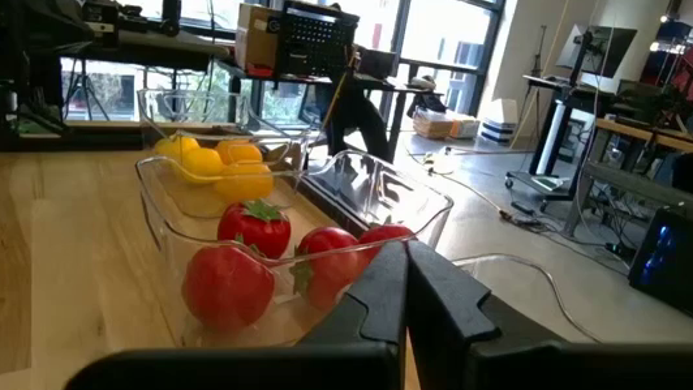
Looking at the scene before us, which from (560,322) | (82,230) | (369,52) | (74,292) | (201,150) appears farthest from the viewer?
(369,52)

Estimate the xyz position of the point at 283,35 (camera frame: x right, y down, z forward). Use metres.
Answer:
(-0.361, -0.920, 2.452)

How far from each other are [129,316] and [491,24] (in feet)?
19.469

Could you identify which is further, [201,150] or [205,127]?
[205,127]

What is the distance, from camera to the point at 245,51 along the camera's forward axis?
242.0 cm

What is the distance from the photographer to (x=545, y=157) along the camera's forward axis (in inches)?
166.87

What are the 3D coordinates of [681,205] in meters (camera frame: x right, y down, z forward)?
(2.001, 0.063, 2.396)

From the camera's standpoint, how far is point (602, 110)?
3347 mm

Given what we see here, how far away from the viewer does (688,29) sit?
4.290 metres

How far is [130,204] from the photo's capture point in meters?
0.524

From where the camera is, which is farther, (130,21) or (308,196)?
(130,21)

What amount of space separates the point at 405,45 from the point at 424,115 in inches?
34.62

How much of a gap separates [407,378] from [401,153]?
13.954 ft

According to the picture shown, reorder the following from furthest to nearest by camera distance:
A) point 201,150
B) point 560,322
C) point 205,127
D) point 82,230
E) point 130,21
point 560,322 → point 130,21 → point 205,127 → point 201,150 → point 82,230

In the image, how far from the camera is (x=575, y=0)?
5440 millimetres

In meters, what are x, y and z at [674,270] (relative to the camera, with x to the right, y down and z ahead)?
(1.910, 0.442, 2.351)

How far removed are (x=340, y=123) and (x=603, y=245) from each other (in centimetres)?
211.9

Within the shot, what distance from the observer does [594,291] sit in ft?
7.770

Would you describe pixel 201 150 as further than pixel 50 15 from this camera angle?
Yes

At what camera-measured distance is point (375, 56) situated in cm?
319.4

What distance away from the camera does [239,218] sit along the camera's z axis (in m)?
0.393

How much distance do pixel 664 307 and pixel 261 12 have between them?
9.312 feet

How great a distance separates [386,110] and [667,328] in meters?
2.450
